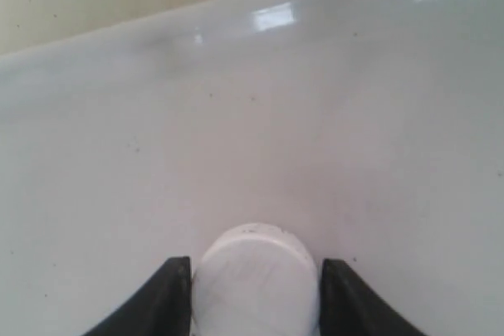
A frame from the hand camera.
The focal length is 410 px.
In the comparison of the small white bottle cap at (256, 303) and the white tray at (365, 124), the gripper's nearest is the small white bottle cap.
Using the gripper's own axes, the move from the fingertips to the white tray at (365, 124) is 3.3 cm right, 4.3 cm up and 2.5 cm forward.
